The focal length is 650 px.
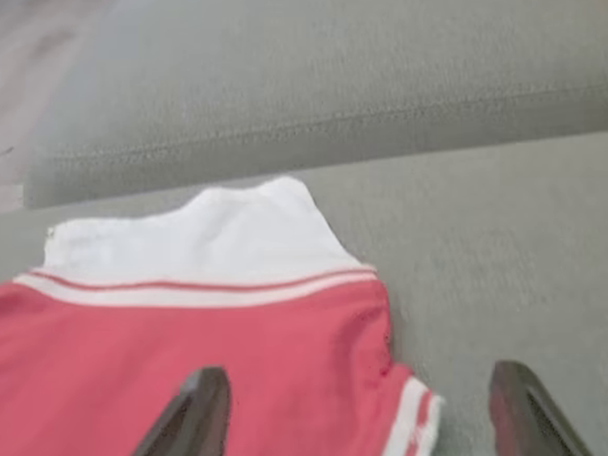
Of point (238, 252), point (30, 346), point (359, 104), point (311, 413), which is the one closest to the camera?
point (311, 413)

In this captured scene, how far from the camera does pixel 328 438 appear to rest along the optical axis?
0.641 ft

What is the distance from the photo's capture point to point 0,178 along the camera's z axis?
4.269 feet

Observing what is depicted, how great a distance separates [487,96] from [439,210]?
8.68 inches

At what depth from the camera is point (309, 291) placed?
0.250m

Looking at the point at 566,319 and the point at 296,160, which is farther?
the point at 296,160

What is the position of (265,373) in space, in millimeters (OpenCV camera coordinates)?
(-13, 50, 217)

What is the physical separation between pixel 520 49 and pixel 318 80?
0.158 m

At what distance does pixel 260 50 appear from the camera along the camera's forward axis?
0.566 metres

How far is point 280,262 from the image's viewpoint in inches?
11.02

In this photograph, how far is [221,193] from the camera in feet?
1.149

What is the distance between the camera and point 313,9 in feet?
1.989

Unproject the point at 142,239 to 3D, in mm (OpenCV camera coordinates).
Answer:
(-78, 7, 322)

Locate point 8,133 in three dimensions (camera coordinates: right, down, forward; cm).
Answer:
(-62.5, -19.5, 146.2)

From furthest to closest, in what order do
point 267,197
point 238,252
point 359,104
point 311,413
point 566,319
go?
point 359,104 → point 267,197 → point 238,252 → point 566,319 → point 311,413

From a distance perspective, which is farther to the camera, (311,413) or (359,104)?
(359,104)

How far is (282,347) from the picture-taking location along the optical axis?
8.90 inches

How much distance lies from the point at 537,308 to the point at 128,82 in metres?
0.437

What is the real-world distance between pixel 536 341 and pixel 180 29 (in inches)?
19.61

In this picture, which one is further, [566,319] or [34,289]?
[34,289]

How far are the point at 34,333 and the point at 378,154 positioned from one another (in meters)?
0.308

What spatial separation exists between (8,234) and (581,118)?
39.8 cm

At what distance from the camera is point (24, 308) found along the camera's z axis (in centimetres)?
27.4
